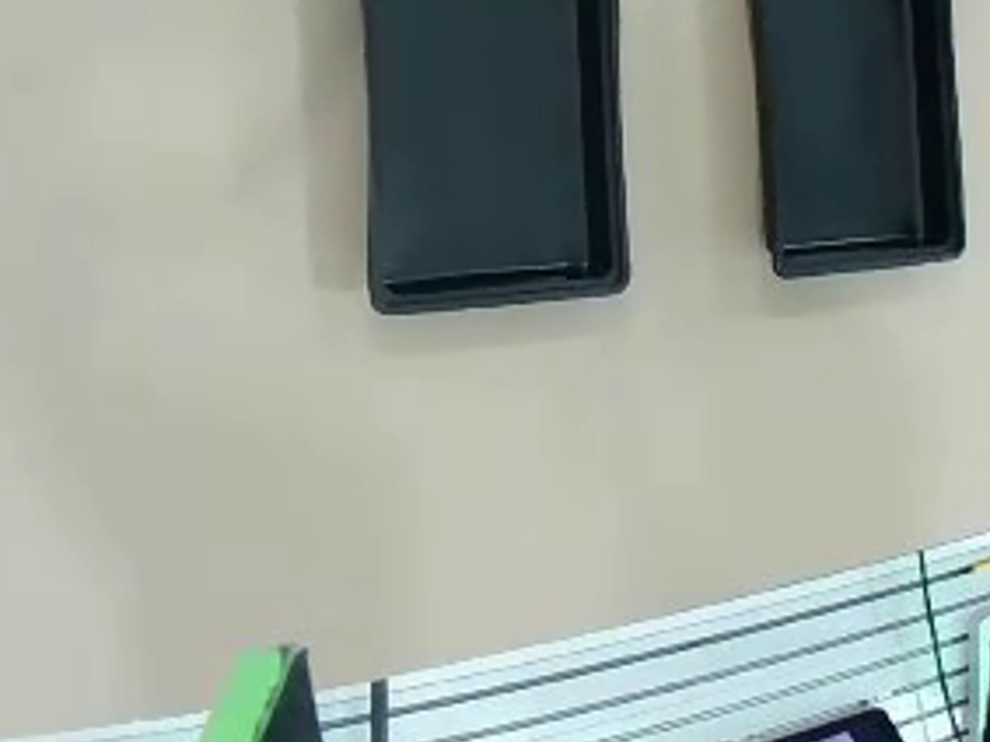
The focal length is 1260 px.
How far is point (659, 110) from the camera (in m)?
0.695
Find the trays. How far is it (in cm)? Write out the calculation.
Pixel: (491, 117)
Edge pixels: (370, 121), (618, 113)
Apparent span = √((618 − 370)² + (121 − 113)²) = 248 px
Actual span ≈ 13.0 cm
Distance = focal length × actual span / apparent span = 1260 × 13.0 / 248 = 66.0 cm
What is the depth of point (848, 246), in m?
0.736
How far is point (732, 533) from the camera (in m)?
0.735
